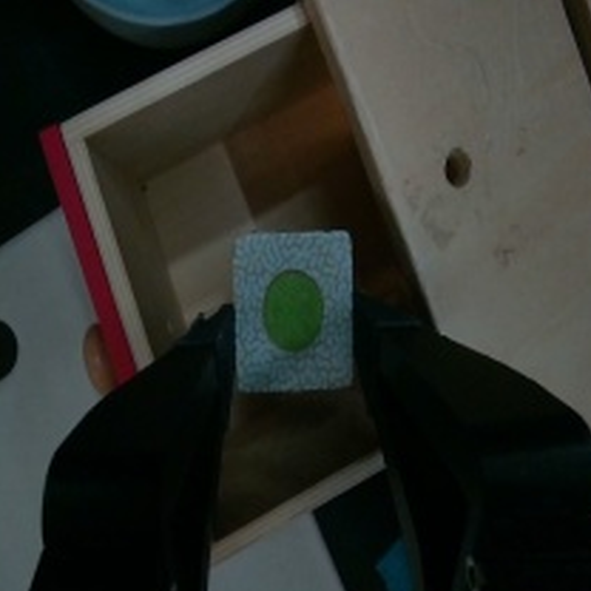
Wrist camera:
depth check: the spot at pixel (228, 441) vs the spot at pixel (166, 564), which is farther

the spot at pixel (228, 441)

Which is at less depth: the spot at pixel (416, 257) or the spot at pixel (555, 467)?

the spot at pixel (555, 467)

At what distance from the camera does the spot at pixel (208, 322) appear in inches?

5 in

What distance separates the spot at pixel (1, 24) from the camera in inches?

8 in

Judge whether the spot at pixel (527, 149) lies more than 10 in away from the camera. Return a boolean.

false

How far is the spot at pixel (208, 322) located from the spot at pixel (555, 467) in inches?

3 in

